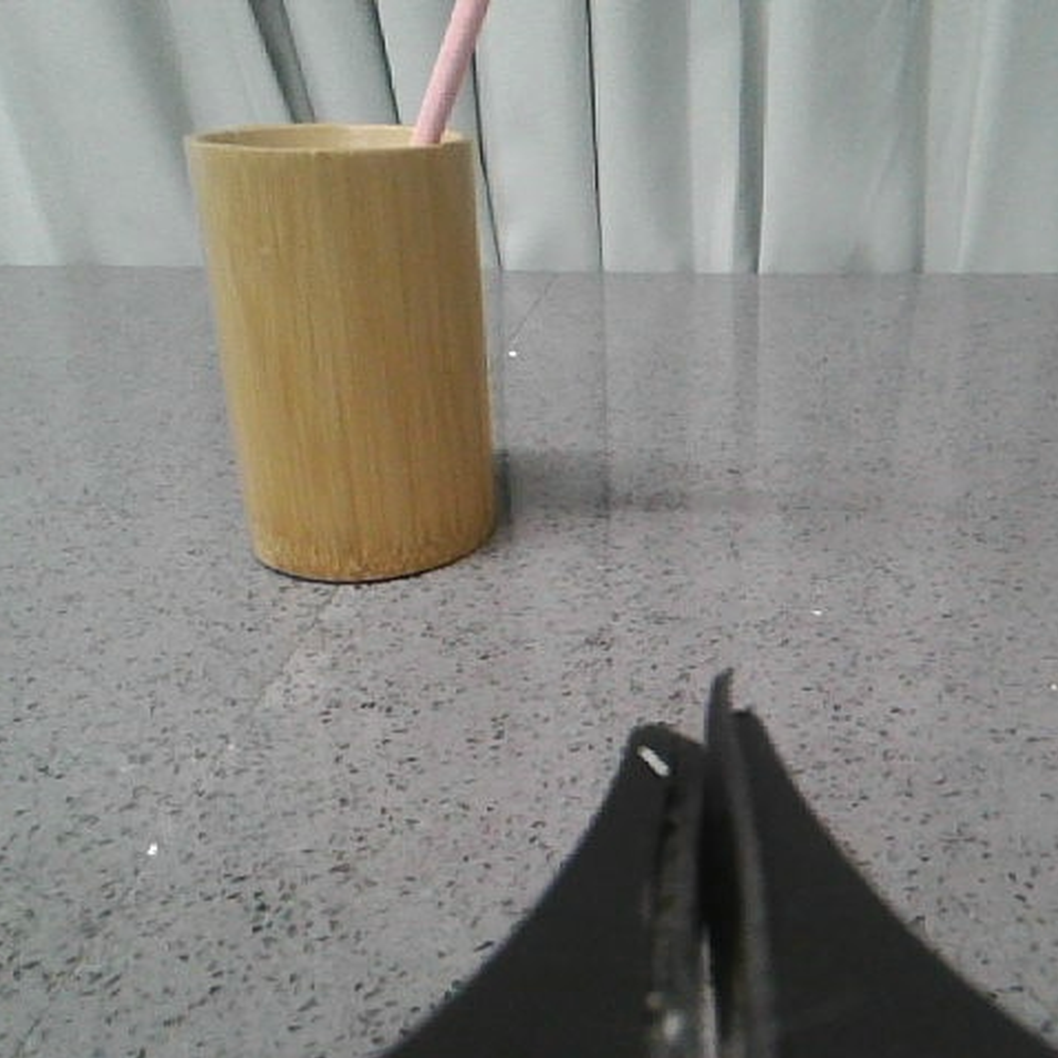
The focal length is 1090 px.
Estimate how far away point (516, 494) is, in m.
0.408
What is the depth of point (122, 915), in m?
0.218
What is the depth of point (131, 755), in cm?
26.5
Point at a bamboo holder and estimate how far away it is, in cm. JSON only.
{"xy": [339, 226], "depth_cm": 30.0}
